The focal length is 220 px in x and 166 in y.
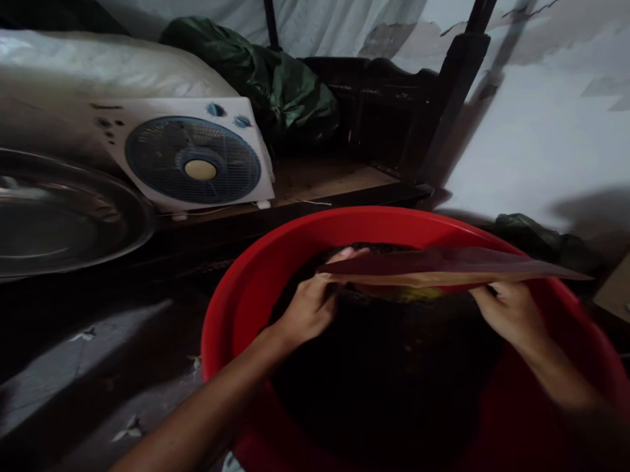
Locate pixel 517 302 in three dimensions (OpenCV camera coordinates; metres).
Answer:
(0.223, 0.097, 0.223)

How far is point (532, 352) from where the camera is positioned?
0.216 m

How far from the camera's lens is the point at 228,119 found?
0.540m

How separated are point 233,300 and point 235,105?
55.5 centimetres

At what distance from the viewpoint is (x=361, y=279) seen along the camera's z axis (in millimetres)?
159

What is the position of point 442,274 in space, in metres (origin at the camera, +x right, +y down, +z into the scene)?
(0.102, 0.041, 0.170)

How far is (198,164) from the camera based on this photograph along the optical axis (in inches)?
22.86

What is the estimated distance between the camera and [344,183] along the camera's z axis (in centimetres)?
92.3

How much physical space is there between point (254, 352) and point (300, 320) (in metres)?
0.073

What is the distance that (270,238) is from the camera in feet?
1.611

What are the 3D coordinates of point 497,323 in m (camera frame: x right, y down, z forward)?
(0.208, 0.133, 0.235)

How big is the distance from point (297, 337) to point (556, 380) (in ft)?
0.897

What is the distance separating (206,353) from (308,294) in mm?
202

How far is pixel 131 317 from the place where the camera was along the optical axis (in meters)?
1.098

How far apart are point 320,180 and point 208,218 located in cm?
48.4

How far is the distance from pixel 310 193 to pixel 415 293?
66.9 centimetres

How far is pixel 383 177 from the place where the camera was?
3.119 ft

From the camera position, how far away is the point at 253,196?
72.8 cm
